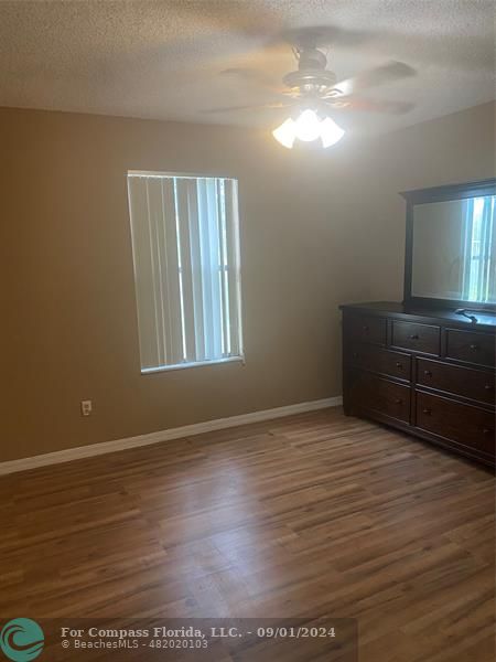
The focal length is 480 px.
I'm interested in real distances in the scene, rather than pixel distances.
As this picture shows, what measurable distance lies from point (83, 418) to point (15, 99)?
2178 millimetres

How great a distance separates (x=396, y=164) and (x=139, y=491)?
11.2ft

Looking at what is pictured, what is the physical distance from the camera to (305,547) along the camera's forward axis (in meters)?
2.39

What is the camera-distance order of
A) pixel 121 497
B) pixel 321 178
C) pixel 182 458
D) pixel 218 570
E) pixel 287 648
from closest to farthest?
1. pixel 287 648
2. pixel 218 570
3. pixel 121 497
4. pixel 182 458
5. pixel 321 178

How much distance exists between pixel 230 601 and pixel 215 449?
1618 mm

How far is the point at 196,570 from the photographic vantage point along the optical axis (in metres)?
2.25

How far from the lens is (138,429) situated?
374 centimetres

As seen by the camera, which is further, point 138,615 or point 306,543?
point 306,543

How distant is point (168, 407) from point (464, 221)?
8.88 feet

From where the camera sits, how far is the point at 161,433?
3830mm

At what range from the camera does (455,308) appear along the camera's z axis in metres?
3.67

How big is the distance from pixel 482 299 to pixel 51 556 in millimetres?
3235

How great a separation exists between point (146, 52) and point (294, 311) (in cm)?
247

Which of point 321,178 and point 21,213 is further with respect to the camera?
point 321,178

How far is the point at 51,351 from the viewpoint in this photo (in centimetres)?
338

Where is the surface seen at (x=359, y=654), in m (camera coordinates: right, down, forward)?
(0.42, 1.20, 1.77)

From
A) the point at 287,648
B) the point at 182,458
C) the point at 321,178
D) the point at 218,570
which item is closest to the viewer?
the point at 287,648

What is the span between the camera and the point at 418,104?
3375 millimetres

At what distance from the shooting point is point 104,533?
2.58 m

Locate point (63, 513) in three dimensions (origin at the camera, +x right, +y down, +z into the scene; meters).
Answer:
(-1.08, 1.07, 2.79)

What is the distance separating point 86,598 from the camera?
209 centimetres

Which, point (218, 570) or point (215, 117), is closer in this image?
point (218, 570)

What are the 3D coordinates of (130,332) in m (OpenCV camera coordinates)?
(-0.89, 0.01, 3.62)
